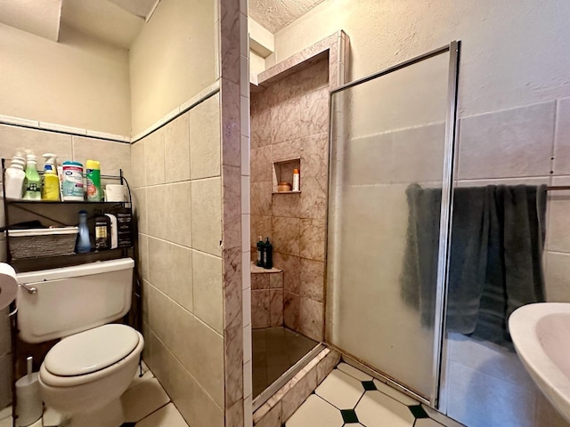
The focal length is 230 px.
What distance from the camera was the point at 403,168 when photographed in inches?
47.1

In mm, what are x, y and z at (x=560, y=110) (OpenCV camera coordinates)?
(1004, -375, 852)

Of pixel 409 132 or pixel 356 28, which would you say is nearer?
pixel 409 132

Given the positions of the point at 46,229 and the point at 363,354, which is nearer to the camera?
the point at 46,229

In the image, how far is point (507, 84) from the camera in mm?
947

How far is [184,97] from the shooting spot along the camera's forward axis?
0.99 meters

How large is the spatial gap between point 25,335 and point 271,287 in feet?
4.50

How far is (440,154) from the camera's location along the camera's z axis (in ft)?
3.51

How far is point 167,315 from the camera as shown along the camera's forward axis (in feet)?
3.95

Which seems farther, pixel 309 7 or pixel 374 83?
pixel 309 7

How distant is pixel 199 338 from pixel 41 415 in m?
0.90

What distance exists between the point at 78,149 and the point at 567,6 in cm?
228

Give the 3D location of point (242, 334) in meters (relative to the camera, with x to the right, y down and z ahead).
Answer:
(-0.16, 0.47, 0.91)

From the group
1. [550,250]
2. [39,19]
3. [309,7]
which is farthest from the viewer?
[309,7]

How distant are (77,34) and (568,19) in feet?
7.38

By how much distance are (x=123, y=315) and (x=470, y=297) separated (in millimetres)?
1784

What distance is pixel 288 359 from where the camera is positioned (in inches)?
59.6

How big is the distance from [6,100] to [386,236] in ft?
6.67

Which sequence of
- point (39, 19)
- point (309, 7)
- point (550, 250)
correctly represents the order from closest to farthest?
point (550, 250) → point (39, 19) → point (309, 7)

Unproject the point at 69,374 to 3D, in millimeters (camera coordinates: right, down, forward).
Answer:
(-808, 604, 878)

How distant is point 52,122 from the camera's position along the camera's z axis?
127cm

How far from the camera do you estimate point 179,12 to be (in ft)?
3.26

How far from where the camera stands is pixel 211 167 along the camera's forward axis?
0.85 m
